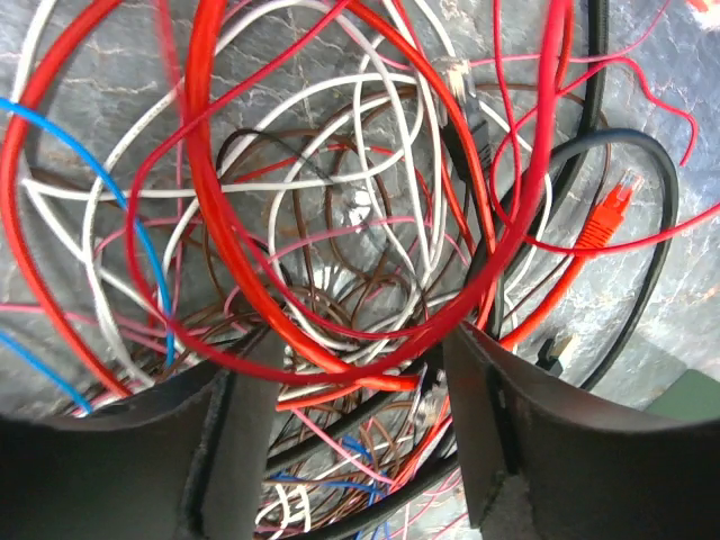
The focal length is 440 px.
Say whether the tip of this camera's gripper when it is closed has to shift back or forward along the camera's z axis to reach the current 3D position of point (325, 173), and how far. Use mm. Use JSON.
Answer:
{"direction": "back", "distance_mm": 20}

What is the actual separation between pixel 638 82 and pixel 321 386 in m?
0.186

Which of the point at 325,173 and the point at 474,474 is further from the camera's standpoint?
the point at 325,173

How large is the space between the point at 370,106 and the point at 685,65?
0.172m

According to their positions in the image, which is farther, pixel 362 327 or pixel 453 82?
pixel 362 327

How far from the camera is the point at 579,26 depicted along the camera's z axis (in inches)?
6.29

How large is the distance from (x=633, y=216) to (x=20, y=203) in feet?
0.864

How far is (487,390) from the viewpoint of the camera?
0.091m

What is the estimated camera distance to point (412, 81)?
5.00 inches

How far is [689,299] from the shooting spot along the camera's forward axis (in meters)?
0.328

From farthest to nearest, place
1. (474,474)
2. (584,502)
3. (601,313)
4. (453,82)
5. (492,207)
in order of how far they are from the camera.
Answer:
(601,313) → (492,207) → (453,82) → (474,474) → (584,502)

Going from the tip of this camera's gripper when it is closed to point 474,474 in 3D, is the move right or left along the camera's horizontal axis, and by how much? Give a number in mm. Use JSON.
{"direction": "right", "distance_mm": 27}

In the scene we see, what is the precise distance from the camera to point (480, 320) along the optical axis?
0.607 ft

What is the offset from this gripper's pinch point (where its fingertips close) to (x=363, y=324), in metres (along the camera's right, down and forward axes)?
(0.001, 0.001, 0.011)

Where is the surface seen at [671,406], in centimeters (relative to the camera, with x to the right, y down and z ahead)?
(27.3, 12.1, 39.0)

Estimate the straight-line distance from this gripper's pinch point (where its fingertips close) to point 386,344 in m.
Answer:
0.017

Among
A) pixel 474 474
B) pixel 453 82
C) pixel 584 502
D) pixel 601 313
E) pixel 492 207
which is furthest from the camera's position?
pixel 601 313

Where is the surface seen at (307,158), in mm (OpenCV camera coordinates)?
(-16, -32, 123)

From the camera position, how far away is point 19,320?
11.0 centimetres

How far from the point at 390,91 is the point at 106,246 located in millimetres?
86

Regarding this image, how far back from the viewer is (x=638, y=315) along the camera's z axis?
28.4cm

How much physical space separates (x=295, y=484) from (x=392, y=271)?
0.299ft

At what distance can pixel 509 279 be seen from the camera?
20.2cm

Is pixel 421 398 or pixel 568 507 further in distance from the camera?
pixel 421 398

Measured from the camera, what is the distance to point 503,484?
0.082 metres

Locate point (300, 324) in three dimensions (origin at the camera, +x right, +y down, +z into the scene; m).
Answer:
(-0.021, 0.017, 0.145)

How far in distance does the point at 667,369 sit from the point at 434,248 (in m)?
0.338
